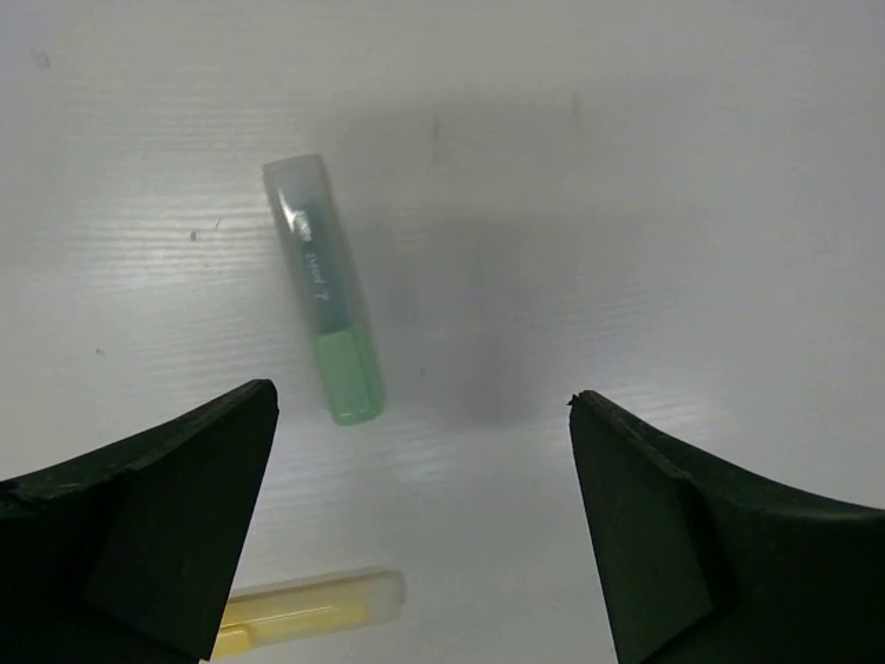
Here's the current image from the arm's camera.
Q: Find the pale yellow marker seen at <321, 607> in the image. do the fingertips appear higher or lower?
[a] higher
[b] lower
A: [a] higher
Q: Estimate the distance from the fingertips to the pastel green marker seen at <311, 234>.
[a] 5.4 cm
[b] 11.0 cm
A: [b] 11.0 cm
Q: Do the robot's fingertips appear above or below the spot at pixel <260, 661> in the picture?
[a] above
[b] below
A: [a] above
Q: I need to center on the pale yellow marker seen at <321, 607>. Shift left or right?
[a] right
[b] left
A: [b] left
